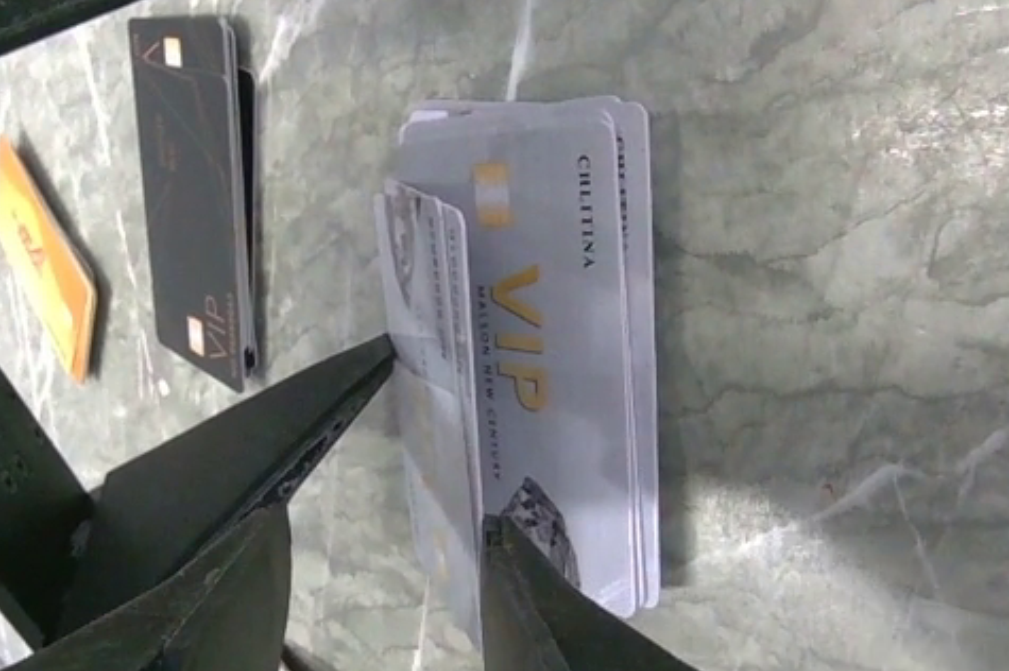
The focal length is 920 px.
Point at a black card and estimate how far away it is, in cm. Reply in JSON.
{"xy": [183, 47], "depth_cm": 23.8}
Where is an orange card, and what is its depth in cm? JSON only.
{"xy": [39, 249], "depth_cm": 36.2}
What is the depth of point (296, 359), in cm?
24.7
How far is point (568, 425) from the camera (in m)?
0.166
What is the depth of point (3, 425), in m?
0.193
